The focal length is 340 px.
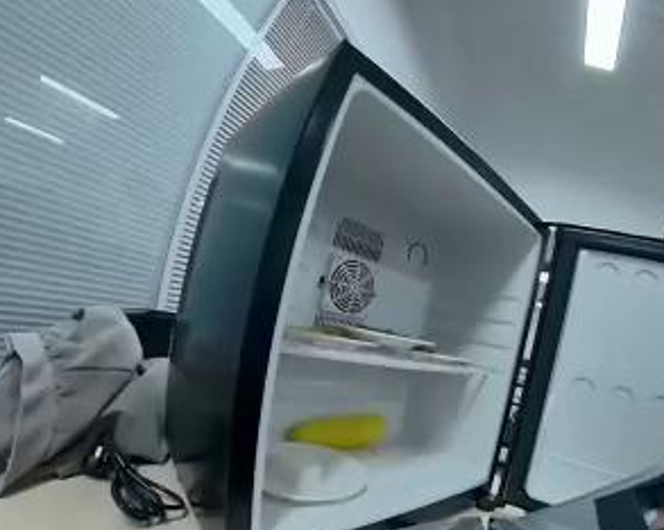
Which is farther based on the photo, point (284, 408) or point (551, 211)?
point (551, 211)

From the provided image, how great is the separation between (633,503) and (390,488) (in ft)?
1.208

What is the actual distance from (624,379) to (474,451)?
0.868 ft

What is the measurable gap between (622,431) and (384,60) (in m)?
2.469

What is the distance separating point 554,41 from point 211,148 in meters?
2.886

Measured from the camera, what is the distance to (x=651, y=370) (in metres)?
0.306

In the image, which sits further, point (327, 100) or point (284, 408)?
point (284, 408)

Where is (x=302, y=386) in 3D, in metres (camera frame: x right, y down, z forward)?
(-0.050, 0.174, 0.504)

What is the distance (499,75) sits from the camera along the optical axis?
3.048m

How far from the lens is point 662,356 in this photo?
0.301m

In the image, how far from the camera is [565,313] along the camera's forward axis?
405 millimetres

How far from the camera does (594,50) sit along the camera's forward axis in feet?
5.032

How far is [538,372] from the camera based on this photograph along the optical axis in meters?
0.406

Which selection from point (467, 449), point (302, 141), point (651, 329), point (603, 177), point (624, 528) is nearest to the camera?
point (624, 528)

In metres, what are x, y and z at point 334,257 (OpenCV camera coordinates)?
(0.003, -0.012, 0.526)

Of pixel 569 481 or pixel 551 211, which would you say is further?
pixel 551 211

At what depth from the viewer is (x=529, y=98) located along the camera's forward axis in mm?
2878

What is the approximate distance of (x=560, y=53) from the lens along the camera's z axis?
2.499m

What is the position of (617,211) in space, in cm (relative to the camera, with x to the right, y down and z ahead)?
(225.4, -58.3, 220.5)

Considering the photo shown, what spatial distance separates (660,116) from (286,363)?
3.593 m

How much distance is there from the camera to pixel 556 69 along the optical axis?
2657 millimetres

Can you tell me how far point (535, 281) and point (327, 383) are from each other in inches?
14.25

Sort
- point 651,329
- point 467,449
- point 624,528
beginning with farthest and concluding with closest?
point 467,449
point 651,329
point 624,528
